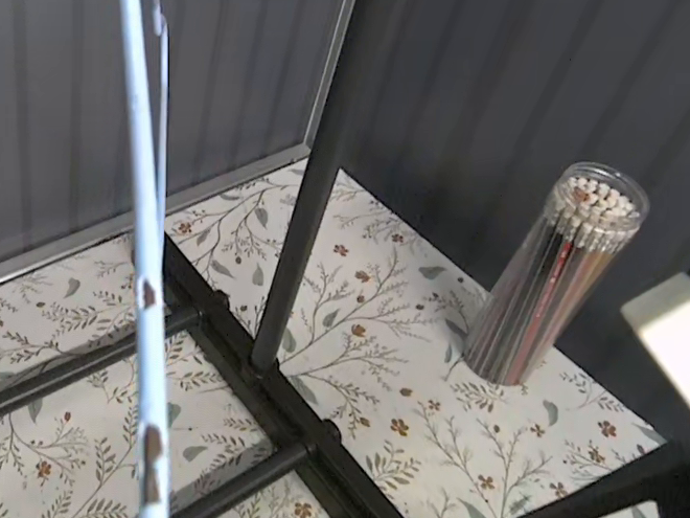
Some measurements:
Prompt: Estimate the camera's range to the spot at (524, 131). Answer in cm.
Response: 79.0 cm.

Prompt: Tell me: the spot at (566, 0) or the spot at (323, 49), which is nearer the camera?
Response: The spot at (566, 0).

Prompt: Kindly provide the distance between the spot at (566, 0) and the spot at (17, 198). Answer in cm.
Response: 54.0 cm.

Prompt: does the spot at (17, 198) sit closer to the lens than the spot at (477, 7) does
Response: Yes.

Prompt: How much distance separates the camera from the spot at (683, 68) (cm)?
Response: 68.1 cm.

Prompt: Distance of the spot at (288, 173) from the lens (cm)?
Response: 88.2 cm.

Prompt: How far would I have to move to get from the spot at (288, 173) to the spot at (524, 131) in a straight line (cm)?
Response: 25.9 cm.

